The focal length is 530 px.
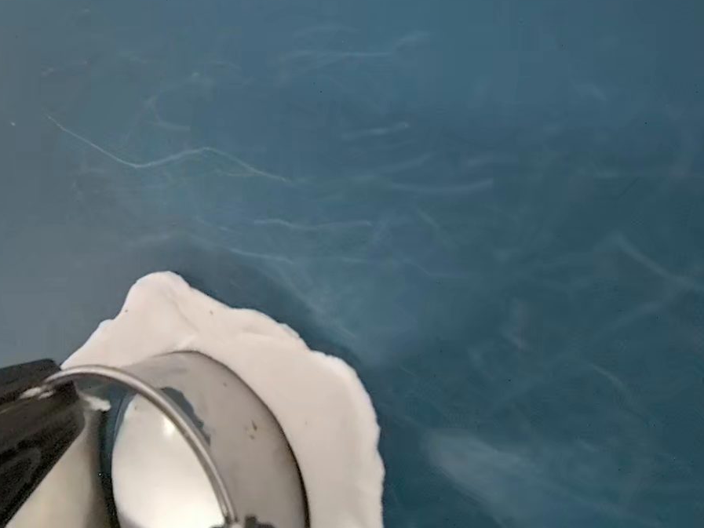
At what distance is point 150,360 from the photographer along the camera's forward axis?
0.383 ft

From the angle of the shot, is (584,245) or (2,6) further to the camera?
(2,6)

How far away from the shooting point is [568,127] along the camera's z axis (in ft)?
0.34

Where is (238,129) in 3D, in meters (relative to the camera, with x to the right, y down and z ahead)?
(-0.028, -0.031, 0.125)

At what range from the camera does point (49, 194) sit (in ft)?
0.48

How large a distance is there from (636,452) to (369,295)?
2.01 inches

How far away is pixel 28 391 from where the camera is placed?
0.09 m

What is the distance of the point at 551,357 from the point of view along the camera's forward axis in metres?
0.10

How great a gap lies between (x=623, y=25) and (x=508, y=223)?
3.6 centimetres

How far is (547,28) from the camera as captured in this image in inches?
4.11

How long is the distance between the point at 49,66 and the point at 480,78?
0.13 metres

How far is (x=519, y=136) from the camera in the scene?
10.6 cm

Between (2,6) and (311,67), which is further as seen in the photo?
(2,6)

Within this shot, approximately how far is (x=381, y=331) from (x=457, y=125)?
0.04 m

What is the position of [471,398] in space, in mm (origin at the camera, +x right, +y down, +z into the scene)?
(21, 24, 108)

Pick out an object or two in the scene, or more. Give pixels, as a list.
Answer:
- shiny round metal cutter ring (252, 427)

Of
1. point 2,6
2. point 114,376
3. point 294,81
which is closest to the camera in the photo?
point 114,376

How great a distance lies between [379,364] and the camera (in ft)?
0.37
